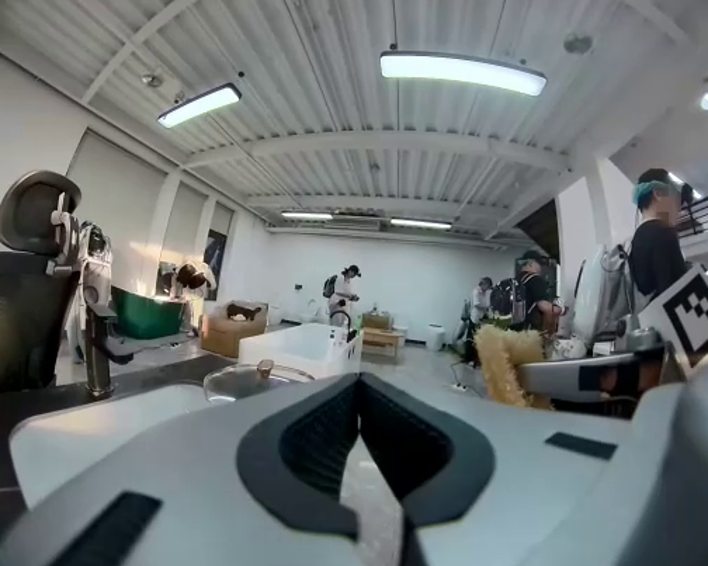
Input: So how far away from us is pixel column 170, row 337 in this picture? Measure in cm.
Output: 249.0 centimeters
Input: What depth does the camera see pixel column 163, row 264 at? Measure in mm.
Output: 2851 millimeters
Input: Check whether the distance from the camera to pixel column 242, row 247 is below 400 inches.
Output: Yes
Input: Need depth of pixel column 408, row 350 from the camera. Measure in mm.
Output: 4124 millimeters
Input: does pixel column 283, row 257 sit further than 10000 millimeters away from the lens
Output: No
